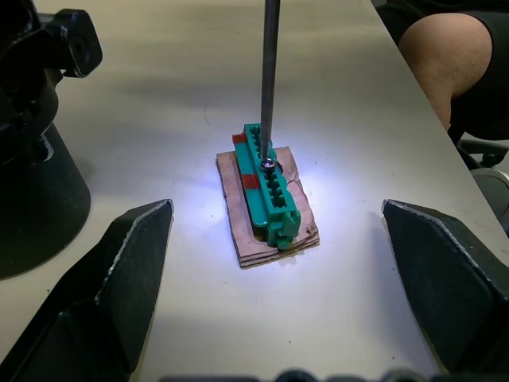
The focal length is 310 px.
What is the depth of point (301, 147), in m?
0.133
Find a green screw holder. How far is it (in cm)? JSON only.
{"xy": [274, 214], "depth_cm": 8.9}
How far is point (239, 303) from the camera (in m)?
0.088
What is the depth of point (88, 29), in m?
0.072
